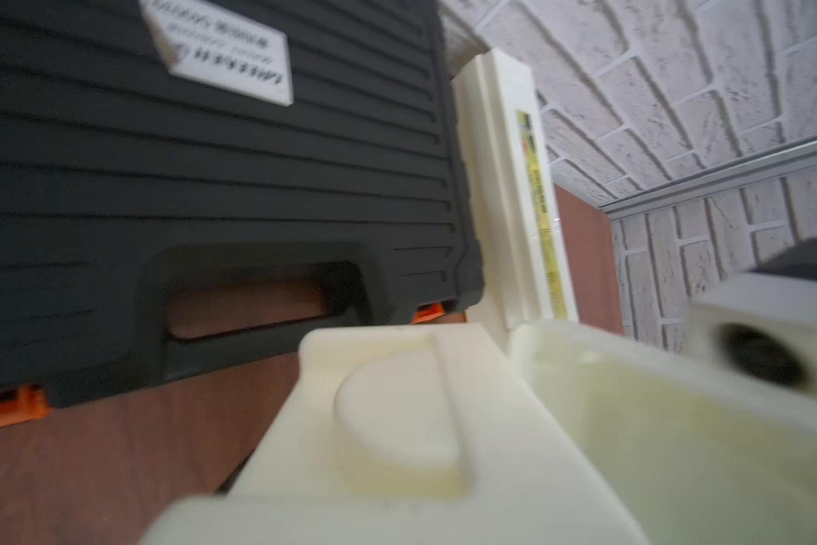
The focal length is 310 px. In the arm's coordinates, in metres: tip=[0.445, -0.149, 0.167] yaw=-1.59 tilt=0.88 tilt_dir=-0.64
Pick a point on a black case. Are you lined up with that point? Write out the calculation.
Black case: at (185, 165)
Spot straight below the gripper: (258, 395)
Offset right in the image ≈ -0.060 m
Offset up in the image ≈ 0.106 m
Image right, in the arm's axes = (cos(yaw), sin(yaw)) = (cos(-1.59), sin(-1.59)) = (-0.019, -1.000)
Image up, in the arm's axes = (-sin(yaw), cos(yaw)) = (1.000, -0.019)
Move = offset right × image right + offset up × image up = -0.060 × (-0.019, -1.000) + 0.106 × (1.000, -0.019) = (0.107, 0.058) m
Goal = tip + move = (0.445, -0.149) + (0.107, 0.058) = (0.552, -0.091) m
Distance to move = √(0.107² + 0.058²) = 0.122 m
Lined up (within 0.02 m)? 0.122 ≥ 0.02, so no
